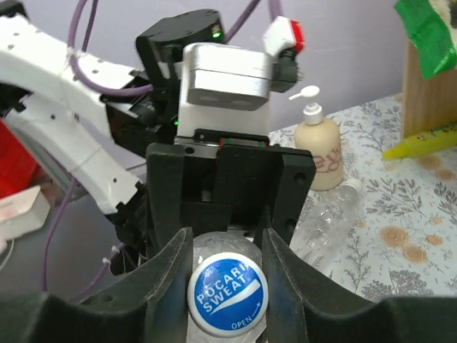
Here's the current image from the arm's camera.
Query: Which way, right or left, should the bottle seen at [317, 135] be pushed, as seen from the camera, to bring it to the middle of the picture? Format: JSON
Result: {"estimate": "left"}
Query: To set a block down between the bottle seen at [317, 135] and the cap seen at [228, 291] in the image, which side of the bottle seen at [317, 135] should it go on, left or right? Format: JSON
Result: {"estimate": "left"}
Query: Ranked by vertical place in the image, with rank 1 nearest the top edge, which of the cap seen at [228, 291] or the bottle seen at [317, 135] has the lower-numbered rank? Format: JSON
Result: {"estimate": "the bottle"}
